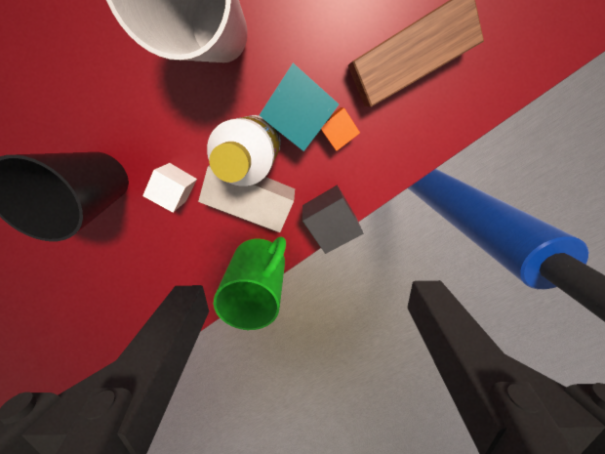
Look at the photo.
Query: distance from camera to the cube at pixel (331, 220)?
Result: 296 millimetres or so.
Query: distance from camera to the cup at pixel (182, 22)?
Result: 241 millimetres or so.
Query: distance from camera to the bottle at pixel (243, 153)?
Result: 194 millimetres or so.
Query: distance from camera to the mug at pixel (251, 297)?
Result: 365 millimetres or so.
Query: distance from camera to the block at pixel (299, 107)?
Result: 243 millimetres or so.
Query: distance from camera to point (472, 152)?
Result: 1234 millimetres or so.
